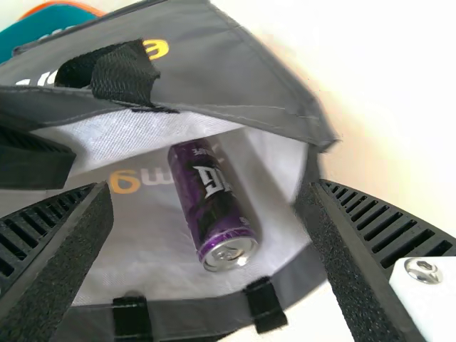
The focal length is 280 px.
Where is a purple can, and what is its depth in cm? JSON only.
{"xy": [225, 241], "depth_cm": 24.9}
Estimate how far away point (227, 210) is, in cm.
27.0
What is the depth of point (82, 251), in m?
0.089
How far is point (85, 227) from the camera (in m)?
0.091
